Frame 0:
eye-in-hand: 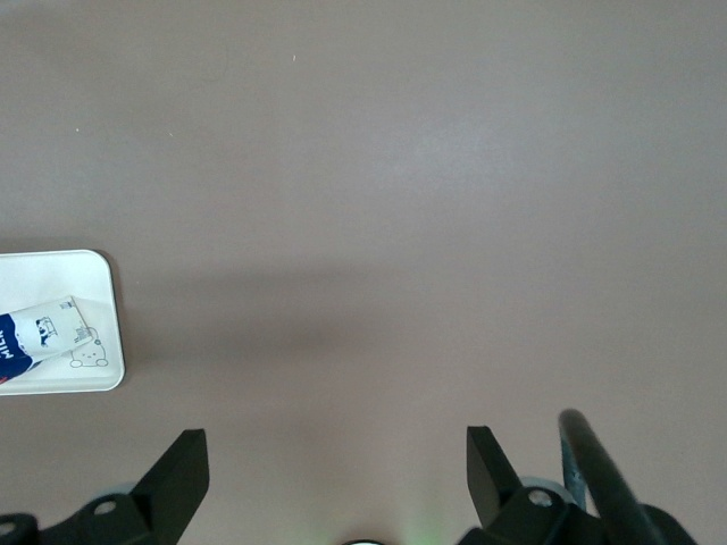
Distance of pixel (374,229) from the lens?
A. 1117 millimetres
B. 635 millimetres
B
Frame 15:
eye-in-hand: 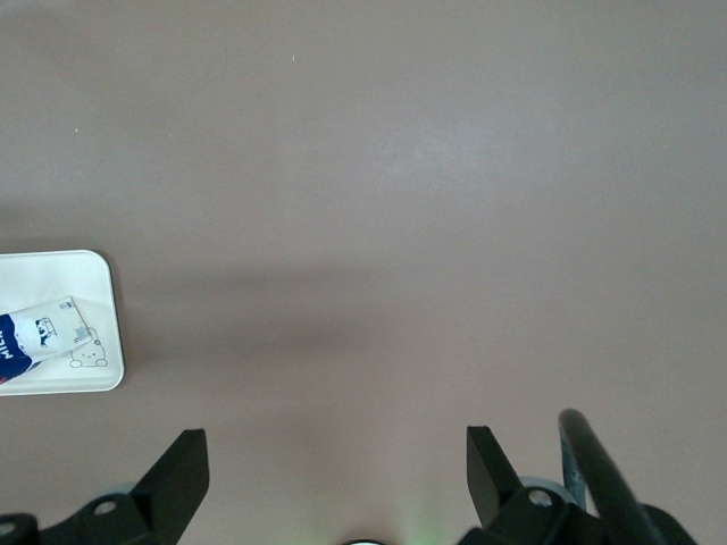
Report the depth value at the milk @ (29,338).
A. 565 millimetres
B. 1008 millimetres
A
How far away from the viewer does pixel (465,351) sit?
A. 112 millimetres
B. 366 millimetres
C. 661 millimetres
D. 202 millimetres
C
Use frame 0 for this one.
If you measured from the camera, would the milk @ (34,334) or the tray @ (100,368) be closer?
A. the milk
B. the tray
A
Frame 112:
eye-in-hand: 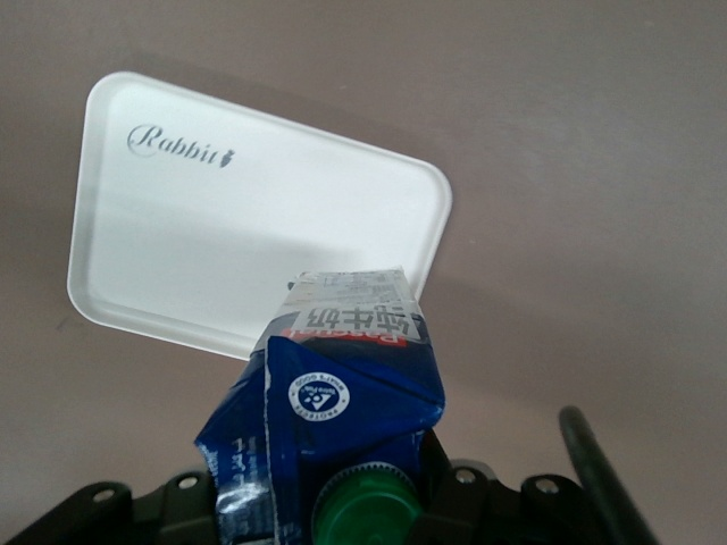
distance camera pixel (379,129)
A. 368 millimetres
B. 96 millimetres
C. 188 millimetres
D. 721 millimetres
A
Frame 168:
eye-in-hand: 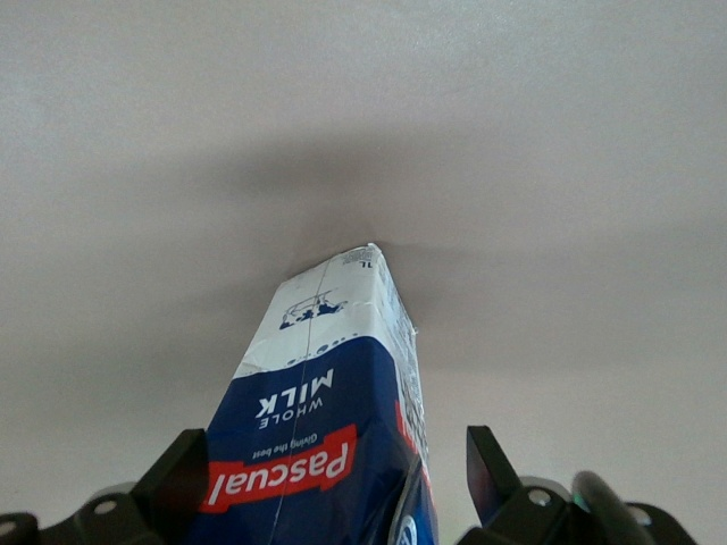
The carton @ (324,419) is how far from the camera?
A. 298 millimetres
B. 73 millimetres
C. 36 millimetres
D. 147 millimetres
D
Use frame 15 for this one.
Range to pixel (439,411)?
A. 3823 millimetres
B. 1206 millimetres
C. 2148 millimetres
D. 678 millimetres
D
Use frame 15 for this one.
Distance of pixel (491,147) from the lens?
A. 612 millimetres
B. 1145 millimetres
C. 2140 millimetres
A
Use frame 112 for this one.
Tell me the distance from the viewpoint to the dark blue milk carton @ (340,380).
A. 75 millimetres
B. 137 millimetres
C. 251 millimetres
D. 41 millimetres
B
